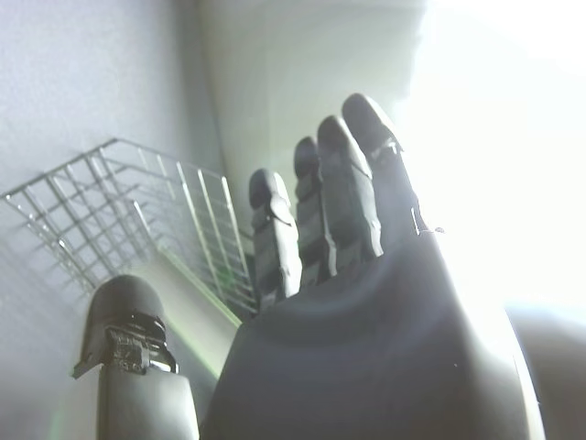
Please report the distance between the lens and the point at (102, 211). Depth: 31.7 cm.
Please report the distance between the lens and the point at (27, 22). Depth: 22.0 cm.
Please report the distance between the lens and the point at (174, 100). Depth: 36.7 cm.
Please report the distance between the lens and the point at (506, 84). Depth: 33.2 cm.
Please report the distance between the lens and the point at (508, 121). Depth: 35.4 cm.
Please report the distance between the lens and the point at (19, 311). Depth: 27.3 cm.
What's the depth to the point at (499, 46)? Maybe 31.3 cm.
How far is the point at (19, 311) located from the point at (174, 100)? Just about 27.5 cm.
